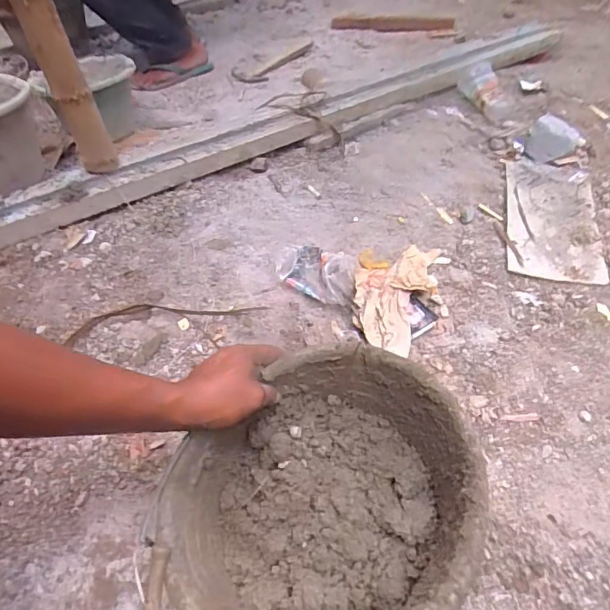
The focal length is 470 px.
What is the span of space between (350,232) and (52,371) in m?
0.674

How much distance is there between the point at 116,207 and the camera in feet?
3.335

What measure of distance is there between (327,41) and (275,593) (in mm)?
1895

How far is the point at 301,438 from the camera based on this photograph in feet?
1.723

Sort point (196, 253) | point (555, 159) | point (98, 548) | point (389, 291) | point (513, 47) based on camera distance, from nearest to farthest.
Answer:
point (98, 548), point (389, 291), point (196, 253), point (555, 159), point (513, 47)

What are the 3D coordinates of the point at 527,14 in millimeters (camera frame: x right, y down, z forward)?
(921, -1202, 1942)

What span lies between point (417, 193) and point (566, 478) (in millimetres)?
650

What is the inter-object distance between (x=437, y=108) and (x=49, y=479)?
4.178ft

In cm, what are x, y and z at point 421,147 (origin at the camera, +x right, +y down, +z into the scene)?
(29.5, -39.7, 118.4)

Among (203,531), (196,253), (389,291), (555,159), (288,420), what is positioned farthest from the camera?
(555,159)

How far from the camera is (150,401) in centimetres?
42.2

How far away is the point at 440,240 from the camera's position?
36.75 inches

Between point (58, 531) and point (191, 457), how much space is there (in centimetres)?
27.6

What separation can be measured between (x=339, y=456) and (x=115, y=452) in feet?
1.101

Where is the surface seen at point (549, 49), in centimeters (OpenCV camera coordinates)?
(81.4, -84.9, 155.8)

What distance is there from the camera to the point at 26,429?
0.386 m

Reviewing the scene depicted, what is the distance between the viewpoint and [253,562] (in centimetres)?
47.5

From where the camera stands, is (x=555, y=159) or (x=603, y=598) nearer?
(x=603, y=598)

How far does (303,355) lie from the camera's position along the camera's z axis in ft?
1.698

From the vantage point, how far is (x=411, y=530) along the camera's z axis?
1.518 feet

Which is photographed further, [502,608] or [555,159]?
[555,159]

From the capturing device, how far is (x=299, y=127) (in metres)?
1.181

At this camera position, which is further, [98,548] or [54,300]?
[54,300]
